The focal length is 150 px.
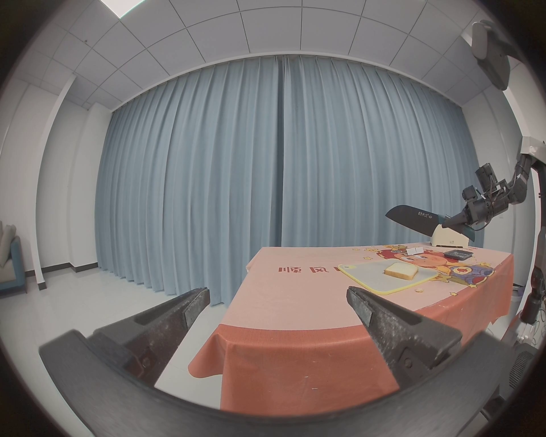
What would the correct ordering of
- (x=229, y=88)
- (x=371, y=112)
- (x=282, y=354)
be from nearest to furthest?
(x=282, y=354) → (x=371, y=112) → (x=229, y=88)

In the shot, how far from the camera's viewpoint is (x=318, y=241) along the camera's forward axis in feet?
4.034

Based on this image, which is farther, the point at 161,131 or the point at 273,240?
the point at 161,131

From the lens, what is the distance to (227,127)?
50.03 inches

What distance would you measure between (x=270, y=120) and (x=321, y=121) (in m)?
0.483

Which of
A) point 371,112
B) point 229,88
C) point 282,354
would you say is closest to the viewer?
point 282,354

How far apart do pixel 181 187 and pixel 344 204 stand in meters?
1.521

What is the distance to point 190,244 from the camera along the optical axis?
4.232 feet

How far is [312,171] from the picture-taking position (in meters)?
1.207

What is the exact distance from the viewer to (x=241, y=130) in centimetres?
125.7

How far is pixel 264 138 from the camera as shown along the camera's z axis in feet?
4.028

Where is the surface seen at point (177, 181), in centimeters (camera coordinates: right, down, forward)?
(-95.5, -37.0, 131.3)

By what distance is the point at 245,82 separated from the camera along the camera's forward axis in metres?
1.262

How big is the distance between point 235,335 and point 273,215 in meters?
1.062

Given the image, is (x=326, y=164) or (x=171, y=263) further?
(x=171, y=263)

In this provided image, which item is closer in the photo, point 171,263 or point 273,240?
point 273,240

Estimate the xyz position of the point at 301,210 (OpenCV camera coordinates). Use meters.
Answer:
(0.235, -0.064, 1.215)

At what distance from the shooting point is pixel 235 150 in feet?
4.118

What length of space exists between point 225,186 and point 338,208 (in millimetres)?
991

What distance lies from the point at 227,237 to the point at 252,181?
528 millimetres

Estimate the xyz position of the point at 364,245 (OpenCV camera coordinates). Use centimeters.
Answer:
(79.4, 23.7, 114.8)

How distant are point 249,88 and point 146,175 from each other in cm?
151.9

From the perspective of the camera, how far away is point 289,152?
119.8 centimetres
